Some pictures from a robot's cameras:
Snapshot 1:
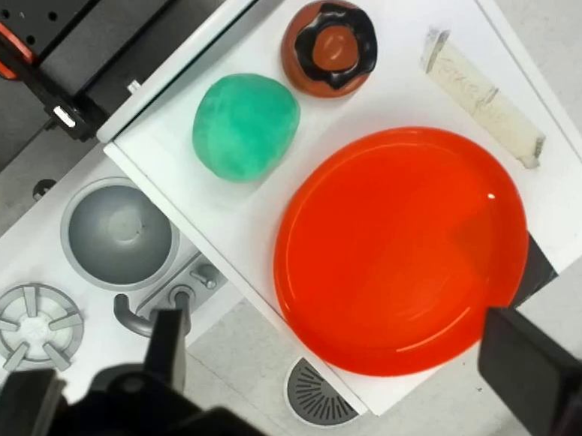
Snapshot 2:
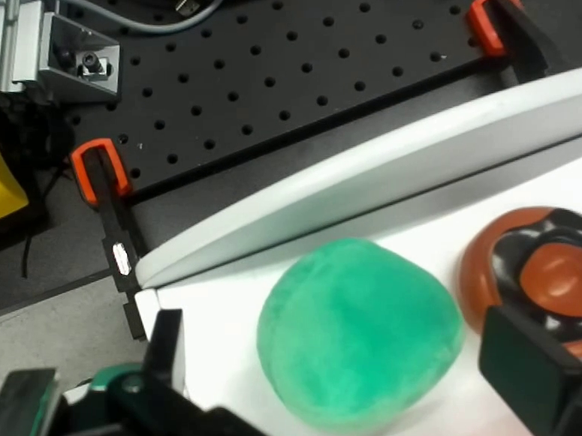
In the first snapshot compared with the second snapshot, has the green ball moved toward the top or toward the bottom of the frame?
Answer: Toward the top
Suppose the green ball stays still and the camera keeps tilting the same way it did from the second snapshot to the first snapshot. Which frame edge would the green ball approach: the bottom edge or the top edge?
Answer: The top edge
